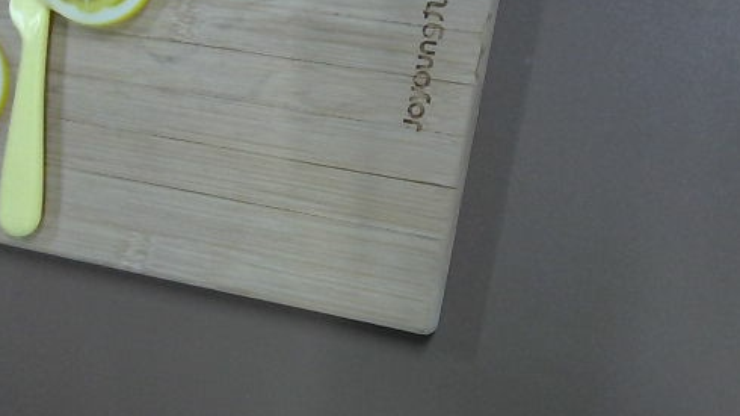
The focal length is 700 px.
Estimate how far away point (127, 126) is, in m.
0.328
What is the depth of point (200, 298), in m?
0.332
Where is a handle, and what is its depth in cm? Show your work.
Pixel: (21, 174)
Edge pixels: (20, 236), (25, 38)
Size in the image = √((25 − 20)² + (236 − 38)²) = 198 px
True size ≈ 9.5 cm
Distance from the camera = focal length × true size ÷ size in the image = 700 × 9.5 ÷ 198 = 33.6 cm
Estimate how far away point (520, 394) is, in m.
0.302
